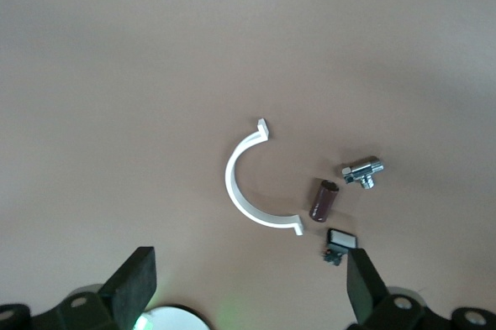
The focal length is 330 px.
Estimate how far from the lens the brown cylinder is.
roughly 48.7 cm
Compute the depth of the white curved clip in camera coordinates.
roughly 52.9 cm
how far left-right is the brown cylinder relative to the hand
right by 9.4 cm
